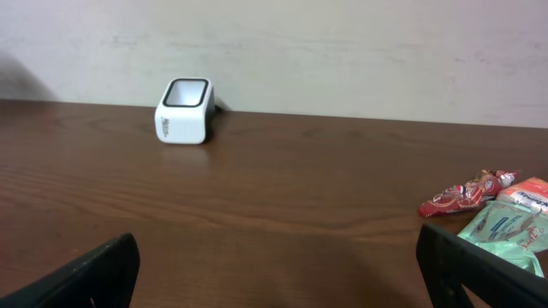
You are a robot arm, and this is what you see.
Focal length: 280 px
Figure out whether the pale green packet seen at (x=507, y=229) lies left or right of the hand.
right
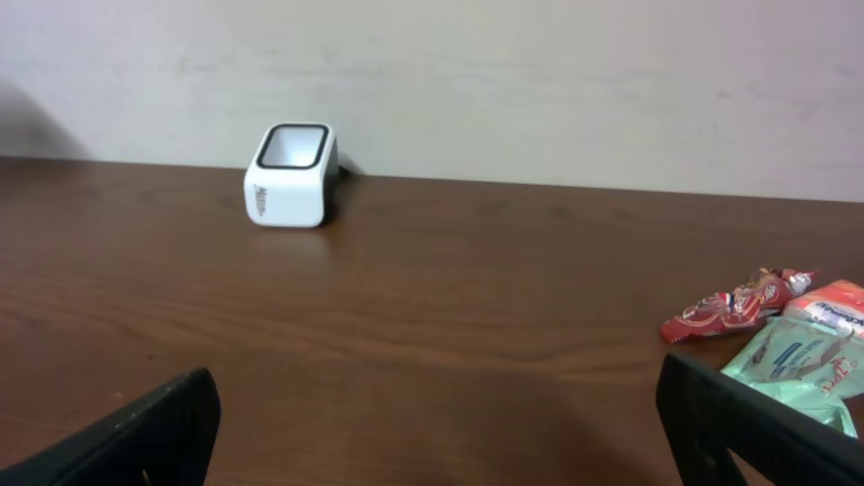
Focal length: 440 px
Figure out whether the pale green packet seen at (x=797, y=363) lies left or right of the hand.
right
